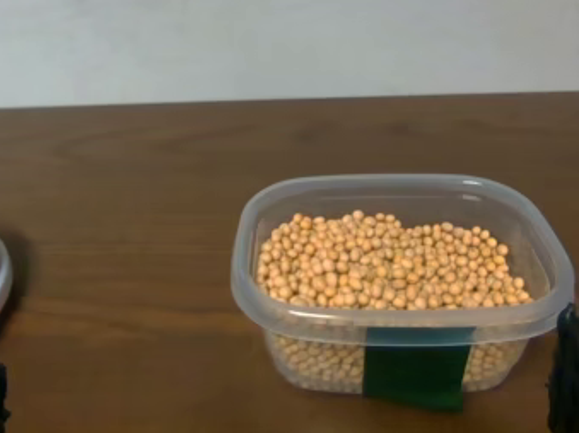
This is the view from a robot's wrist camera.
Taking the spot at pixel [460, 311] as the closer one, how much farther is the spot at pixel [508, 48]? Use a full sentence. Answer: Taking the spot at pixel [460, 311] as the reference, the spot at pixel [508, 48] is farther away by 0.326 m.
